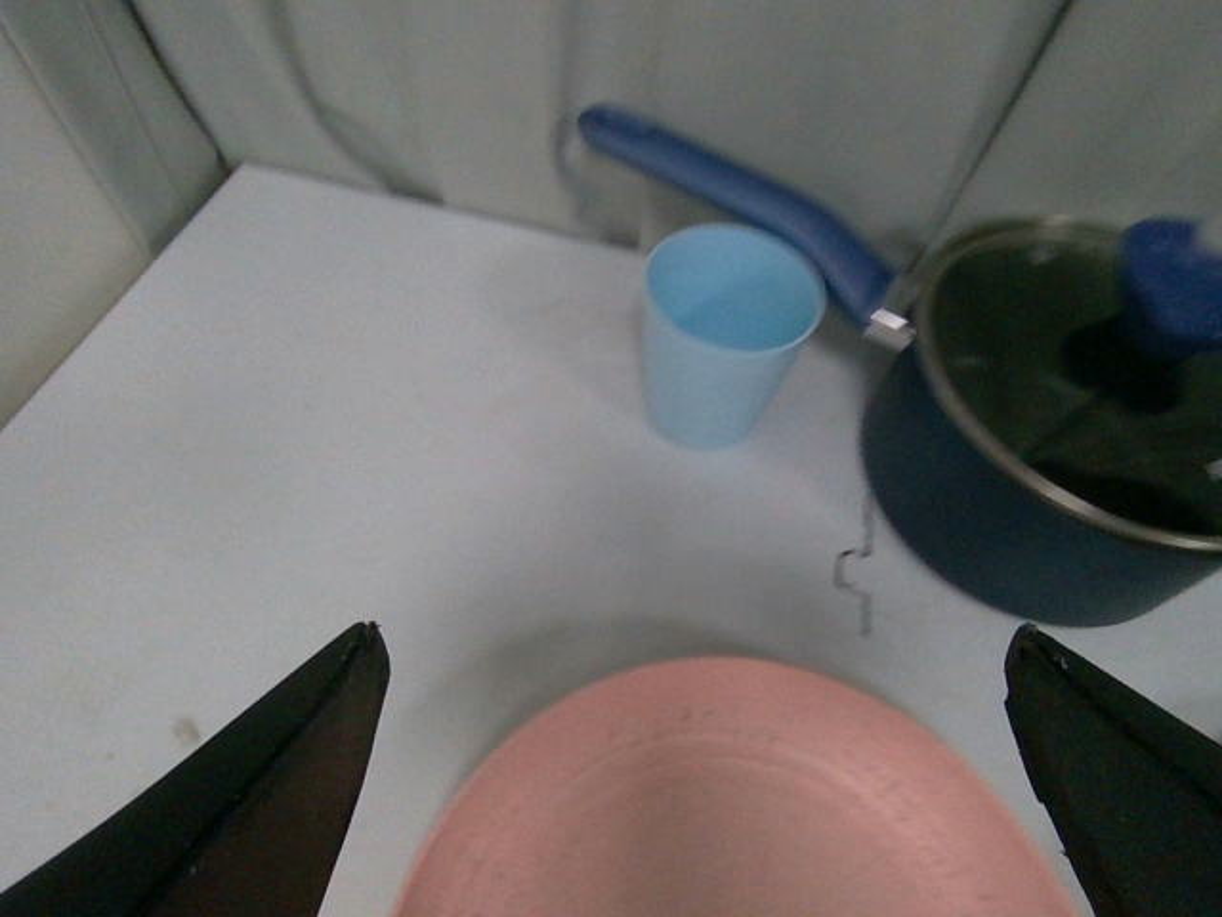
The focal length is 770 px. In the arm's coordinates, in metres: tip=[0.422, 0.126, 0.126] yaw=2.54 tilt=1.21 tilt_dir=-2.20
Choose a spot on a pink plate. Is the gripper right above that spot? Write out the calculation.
Pink plate: pixel (747, 801)
Going straight down, the gripper lands at: (573, 905)
Offset right in the image ≈ 0.063 m
Offset up in the image ≈ 0.036 m
Image right, in the arm's axes = (cos(yaw), sin(yaw)) = (cos(2.54), sin(2.54)) = (-0.824, 0.566)
Image up, in the arm's axes = (-sin(yaw), cos(yaw)) = (-0.566, -0.824)
Move = offset right * image right + offset up * image up = 0.063 * (-0.824, 0.566) + 0.036 * (-0.566, -0.824) = (-0.072, 0.006) m
Target = tip + move = (0.422, 0.126) + (-0.072, 0.006) = (0.350, 0.132) m
Length of the move = sqrt((-0.072)^2 + 0.006^2) = 0.072 m
Lined up (within 0.02 m)? 0.072 >= 0.02, so no
